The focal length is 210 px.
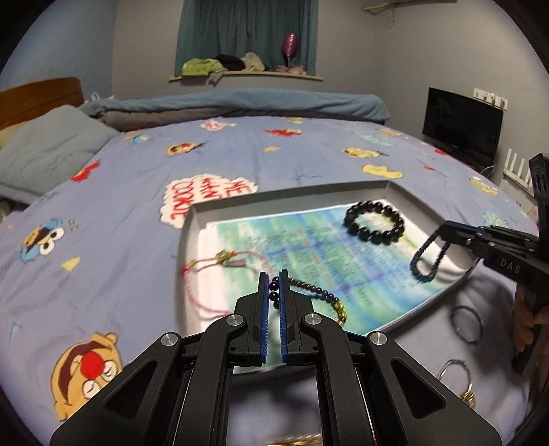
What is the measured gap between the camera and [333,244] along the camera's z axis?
22.5 cm

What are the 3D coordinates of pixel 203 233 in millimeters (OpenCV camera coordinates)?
(-82, 8, 235)

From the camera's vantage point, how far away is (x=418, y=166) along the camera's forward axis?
1.545ft

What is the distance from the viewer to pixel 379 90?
1.83 meters

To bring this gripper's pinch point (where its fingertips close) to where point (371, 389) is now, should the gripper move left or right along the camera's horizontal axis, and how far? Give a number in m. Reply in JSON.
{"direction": "right", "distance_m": 0.030}

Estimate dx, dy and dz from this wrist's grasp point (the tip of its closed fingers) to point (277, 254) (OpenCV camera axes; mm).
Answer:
(3, -7, 82)

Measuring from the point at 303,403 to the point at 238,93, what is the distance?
1153 mm

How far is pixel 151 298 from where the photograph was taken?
0.521ft

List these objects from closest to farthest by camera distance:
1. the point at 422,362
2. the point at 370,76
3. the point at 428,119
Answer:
1. the point at 422,362
2. the point at 428,119
3. the point at 370,76

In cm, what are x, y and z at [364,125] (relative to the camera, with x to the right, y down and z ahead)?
(47.4, -53.5, 94.8)

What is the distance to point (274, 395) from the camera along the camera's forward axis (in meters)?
0.10

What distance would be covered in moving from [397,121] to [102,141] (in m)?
2.34

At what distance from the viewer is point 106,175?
1.196 feet

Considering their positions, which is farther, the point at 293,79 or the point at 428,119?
the point at 293,79

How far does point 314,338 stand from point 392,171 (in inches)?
18.16

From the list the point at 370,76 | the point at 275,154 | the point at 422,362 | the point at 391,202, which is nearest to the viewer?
the point at 422,362

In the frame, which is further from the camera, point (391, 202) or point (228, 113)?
point (228, 113)

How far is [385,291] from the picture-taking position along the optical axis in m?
0.17

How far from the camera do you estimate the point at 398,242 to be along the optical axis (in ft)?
0.74

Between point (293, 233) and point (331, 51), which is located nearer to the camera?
point (293, 233)

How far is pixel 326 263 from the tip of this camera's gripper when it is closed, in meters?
0.09

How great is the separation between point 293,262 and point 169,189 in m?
0.24

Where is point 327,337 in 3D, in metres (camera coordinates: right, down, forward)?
(0.018, 0.037, 0.063)

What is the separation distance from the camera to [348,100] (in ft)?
3.32

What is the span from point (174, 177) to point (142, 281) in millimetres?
246

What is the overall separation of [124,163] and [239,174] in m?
0.34

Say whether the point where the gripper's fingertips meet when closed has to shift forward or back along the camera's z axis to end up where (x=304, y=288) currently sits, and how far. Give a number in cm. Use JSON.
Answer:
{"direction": "forward", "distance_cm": 4.6}
